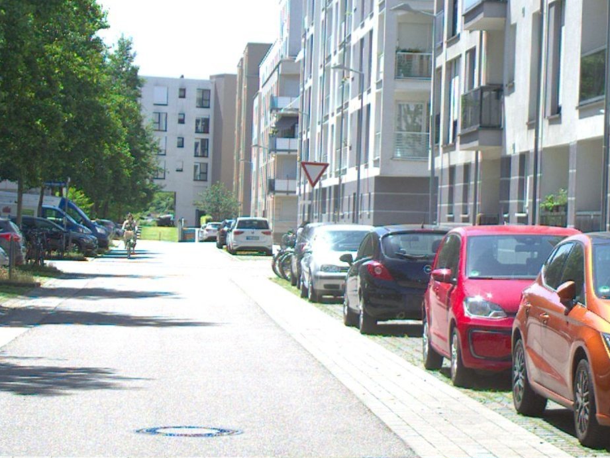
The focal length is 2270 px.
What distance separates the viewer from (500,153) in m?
54.5

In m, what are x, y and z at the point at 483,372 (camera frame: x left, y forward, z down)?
(-1.62, 20.64, 1.29)

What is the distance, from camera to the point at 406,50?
80291 mm

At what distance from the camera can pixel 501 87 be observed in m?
50.9

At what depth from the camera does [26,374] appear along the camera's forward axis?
870 inches

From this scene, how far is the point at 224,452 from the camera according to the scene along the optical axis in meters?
15.0

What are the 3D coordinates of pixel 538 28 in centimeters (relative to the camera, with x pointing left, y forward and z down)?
(-503, 4925, -428)

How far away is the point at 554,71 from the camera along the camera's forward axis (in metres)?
47.5

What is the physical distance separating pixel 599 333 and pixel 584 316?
2.16 feet

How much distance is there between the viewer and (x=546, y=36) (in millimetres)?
48330

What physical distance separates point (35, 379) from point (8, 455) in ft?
21.5

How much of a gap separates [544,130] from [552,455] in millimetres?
33240

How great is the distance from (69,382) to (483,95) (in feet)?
125

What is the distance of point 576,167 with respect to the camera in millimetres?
45514

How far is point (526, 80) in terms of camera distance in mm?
50634

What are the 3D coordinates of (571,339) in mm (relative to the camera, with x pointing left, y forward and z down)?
(-1917, 16461, 793)

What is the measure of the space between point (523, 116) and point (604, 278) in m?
35.1
